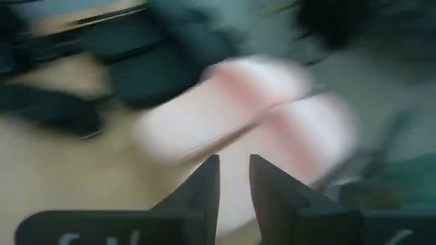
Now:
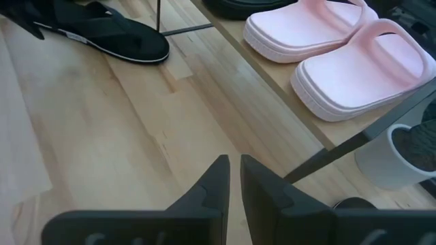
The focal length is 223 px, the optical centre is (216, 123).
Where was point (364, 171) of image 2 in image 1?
hidden
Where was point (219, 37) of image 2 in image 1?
hidden
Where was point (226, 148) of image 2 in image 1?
hidden
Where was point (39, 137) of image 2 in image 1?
out of view
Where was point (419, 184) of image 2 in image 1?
hidden
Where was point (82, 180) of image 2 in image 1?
out of view
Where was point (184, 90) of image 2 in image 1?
[116, 166]
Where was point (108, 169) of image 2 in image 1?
out of view
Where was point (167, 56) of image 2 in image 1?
[99, 128]
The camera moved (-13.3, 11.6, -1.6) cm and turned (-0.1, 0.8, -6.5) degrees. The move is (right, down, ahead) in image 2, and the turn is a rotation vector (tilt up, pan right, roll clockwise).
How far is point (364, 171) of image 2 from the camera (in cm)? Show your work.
Match in image 1: hidden, so can't triangulate
Depth by eye ~ 39.7 cm
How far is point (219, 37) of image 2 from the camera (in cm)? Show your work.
Match in image 1: hidden, so can't triangulate
Depth by eye ~ 52.6 cm
